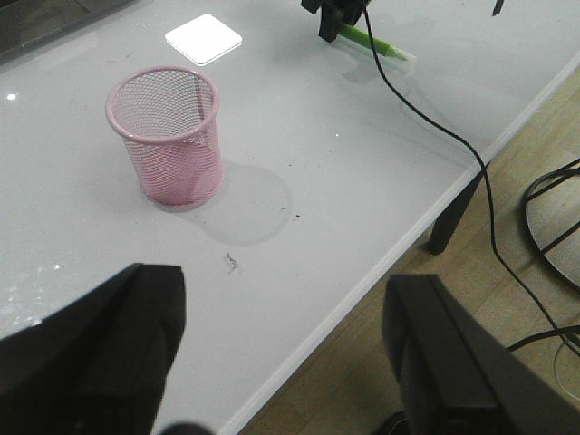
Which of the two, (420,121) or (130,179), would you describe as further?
(420,121)

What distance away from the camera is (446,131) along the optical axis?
1.585 ft

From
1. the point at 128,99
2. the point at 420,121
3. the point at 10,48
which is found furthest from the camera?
the point at 10,48

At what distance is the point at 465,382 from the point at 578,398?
1.228 metres

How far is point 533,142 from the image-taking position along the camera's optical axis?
1480mm

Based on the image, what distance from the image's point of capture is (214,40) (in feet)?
1.851

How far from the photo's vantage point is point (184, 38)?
565 millimetres

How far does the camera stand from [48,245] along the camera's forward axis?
1.295ft

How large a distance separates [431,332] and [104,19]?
618 millimetres

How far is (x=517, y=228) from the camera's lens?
129.0cm

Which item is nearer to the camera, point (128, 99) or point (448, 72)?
point (128, 99)

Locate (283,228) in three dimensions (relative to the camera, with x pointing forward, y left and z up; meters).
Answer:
(0.411, 0.007, -0.029)

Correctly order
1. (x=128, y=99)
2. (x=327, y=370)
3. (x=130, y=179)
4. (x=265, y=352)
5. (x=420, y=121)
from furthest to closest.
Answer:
(x=327, y=370) > (x=420, y=121) > (x=130, y=179) > (x=128, y=99) > (x=265, y=352)

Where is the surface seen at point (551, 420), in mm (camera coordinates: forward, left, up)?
(67, -39, -33)

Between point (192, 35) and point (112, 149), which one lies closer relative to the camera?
point (112, 149)

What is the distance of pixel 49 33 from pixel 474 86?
1.701ft

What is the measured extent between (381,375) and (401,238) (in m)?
0.756

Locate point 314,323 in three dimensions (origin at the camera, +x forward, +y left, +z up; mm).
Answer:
(361, -20, -102)

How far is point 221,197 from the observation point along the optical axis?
0.429 metres

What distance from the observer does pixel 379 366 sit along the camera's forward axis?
106.3 cm

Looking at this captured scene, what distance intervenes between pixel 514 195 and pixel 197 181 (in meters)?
1.226

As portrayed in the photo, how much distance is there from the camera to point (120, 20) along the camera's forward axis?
0.581m
